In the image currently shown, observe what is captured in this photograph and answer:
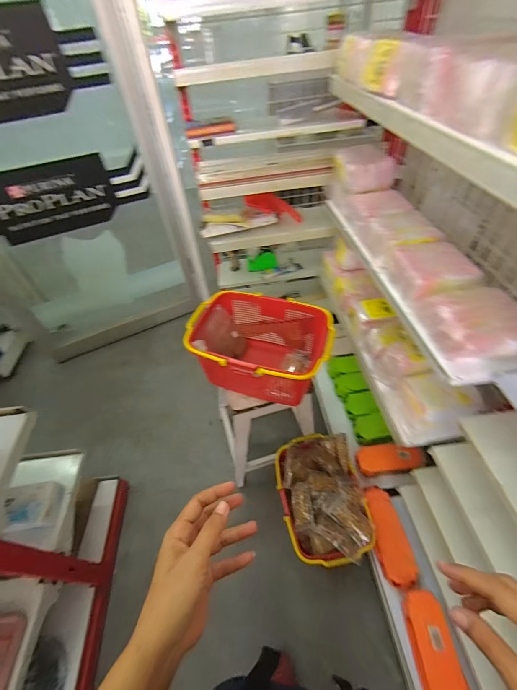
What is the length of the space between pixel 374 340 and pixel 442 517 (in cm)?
56.3

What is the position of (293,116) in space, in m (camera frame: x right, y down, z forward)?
(0.154, -1.016, 1.336)

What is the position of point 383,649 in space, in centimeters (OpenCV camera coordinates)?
(43.5, 106.5, 104.8)

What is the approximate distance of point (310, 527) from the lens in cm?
106.2

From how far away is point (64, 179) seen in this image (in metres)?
1.420

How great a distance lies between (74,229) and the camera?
5.219ft

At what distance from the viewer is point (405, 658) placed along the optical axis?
94.3 centimetres

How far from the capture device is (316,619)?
44.10 inches

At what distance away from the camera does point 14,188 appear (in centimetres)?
136.8

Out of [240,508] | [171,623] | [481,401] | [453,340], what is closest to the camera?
[171,623]

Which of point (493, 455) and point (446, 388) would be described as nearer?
point (493, 455)

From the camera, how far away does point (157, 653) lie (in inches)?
9.57

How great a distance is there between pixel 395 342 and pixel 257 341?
1.548 ft

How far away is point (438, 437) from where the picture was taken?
2.734ft

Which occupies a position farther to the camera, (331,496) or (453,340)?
(331,496)

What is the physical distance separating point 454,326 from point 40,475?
4.362 feet

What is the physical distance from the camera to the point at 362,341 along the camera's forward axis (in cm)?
111.3

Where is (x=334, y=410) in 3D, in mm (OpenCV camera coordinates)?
(385, 334, 1527)

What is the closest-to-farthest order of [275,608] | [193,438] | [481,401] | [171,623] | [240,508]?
[171,623] < [481,401] < [275,608] < [240,508] < [193,438]

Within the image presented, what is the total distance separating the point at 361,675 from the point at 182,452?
1.125 m

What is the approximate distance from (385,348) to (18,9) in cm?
174.1

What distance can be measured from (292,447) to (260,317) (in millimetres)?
543
